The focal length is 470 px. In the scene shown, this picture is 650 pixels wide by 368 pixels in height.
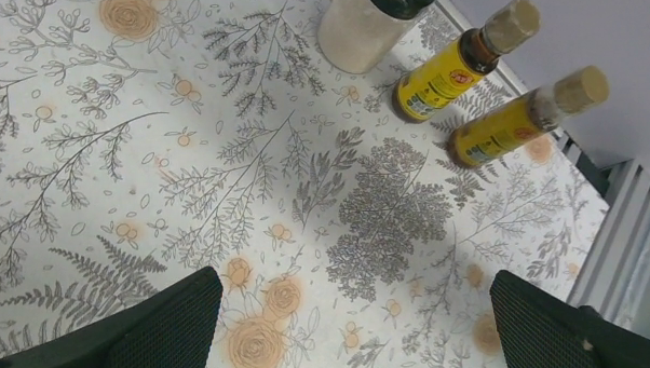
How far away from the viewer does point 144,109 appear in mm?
355

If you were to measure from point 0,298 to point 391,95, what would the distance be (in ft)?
1.105

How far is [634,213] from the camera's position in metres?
0.534

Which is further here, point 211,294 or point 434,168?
point 434,168

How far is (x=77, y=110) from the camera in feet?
1.112

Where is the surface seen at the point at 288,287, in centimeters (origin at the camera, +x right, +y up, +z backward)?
(-2.8, -8.1, -36.0)

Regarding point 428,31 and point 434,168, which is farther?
point 428,31

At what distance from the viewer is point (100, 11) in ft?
1.189

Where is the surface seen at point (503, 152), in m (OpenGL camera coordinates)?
(0.159, 0.028, -0.403)

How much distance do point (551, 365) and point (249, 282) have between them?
27.8cm

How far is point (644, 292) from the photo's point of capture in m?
0.508

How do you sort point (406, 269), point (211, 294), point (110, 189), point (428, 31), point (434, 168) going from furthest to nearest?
1. point (428, 31)
2. point (434, 168)
3. point (406, 269)
4. point (110, 189)
5. point (211, 294)

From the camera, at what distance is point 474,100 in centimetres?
48.0

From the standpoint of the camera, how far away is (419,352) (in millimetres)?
387

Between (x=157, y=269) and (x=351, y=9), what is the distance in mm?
240

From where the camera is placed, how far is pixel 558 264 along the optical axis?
470mm

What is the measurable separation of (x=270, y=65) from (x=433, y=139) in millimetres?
167

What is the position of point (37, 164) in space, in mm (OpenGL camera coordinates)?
(-188, 12, -321)

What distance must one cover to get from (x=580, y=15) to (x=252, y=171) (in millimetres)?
386

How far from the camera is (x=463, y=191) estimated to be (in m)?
0.447

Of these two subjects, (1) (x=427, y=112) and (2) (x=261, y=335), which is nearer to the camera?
(2) (x=261, y=335)

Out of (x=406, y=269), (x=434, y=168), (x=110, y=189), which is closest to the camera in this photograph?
(x=110, y=189)

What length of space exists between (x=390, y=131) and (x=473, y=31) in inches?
4.66
